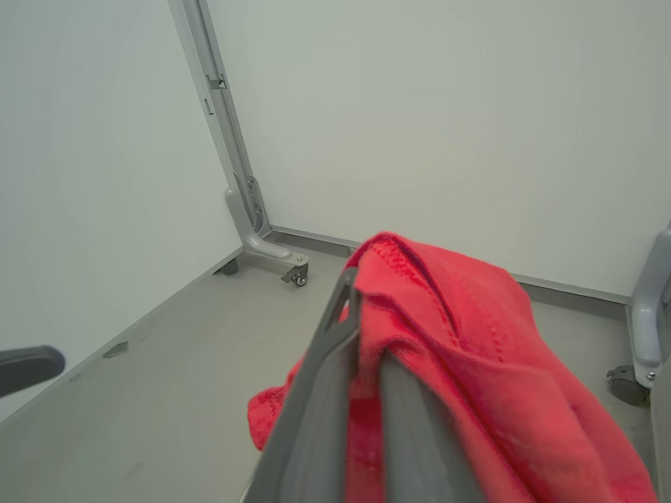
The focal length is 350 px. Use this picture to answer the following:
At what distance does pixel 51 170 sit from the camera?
0.598 metres

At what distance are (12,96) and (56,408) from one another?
24.03 inches

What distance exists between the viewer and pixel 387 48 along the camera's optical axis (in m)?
0.640

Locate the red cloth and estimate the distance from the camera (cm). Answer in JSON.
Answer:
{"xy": [465, 328], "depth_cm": 8.1}

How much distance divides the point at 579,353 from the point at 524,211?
296 mm

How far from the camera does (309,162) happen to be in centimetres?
88.0

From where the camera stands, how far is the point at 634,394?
529 mm

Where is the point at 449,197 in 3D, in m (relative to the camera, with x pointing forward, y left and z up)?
(0.732, -0.246, 0.117)

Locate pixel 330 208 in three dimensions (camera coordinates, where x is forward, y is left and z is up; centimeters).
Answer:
(92.6, 1.4, 11.6)

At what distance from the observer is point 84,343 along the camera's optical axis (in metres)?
0.697

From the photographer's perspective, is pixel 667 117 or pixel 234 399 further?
pixel 234 399

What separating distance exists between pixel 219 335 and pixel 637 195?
2.938 ft

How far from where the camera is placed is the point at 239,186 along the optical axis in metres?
0.969

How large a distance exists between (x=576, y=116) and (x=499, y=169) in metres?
0.150

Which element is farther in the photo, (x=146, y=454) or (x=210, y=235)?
(x=210, y=235)

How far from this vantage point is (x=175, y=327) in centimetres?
88.8

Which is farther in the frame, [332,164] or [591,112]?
[332,164]

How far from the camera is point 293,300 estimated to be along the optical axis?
903 mm
